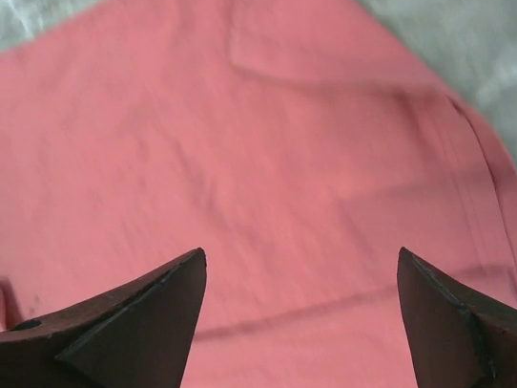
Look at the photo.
The cloth at pixel (225, 119) is located 14 cm from the end effector's fingertips.
